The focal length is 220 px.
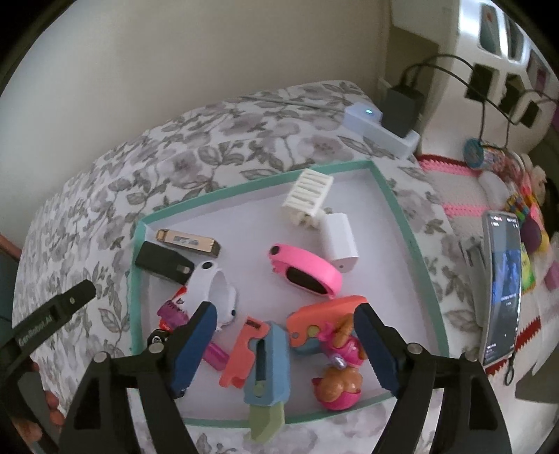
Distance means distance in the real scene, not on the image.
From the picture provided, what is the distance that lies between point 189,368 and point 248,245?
16.2 cm

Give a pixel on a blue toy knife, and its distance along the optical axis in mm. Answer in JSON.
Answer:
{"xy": [267, 370], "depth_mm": 139}

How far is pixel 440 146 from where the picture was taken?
245 mm

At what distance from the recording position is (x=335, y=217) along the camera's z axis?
0.177 meters

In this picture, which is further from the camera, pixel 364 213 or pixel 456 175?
pixel 456 175

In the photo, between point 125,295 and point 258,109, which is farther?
point 258,109

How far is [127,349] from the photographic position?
19.2 centimetres

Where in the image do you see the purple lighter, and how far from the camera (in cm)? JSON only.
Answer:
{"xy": [169, 311], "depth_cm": 17.2}

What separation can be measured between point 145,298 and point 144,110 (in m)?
0.464

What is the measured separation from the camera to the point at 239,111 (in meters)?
0.343

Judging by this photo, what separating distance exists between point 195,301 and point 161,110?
19.51 inches

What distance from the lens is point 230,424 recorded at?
0.437 ft

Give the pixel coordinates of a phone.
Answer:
(501, 279)

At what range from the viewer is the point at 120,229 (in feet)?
0.875

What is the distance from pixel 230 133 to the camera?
0.314 meters

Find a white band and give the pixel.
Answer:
(211, 288)

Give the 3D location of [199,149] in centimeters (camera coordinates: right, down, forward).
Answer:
(-12.8, -14.9, 28.9)

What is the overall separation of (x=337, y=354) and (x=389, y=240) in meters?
0.131

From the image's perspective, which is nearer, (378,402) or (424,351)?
(424,351)

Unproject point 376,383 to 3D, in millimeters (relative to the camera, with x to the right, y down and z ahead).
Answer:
(84, 124, 153)

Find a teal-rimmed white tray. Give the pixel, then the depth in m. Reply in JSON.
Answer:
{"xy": [395, 206], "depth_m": 0.197}

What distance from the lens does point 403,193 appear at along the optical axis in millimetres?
229

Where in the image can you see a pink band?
[306,272]
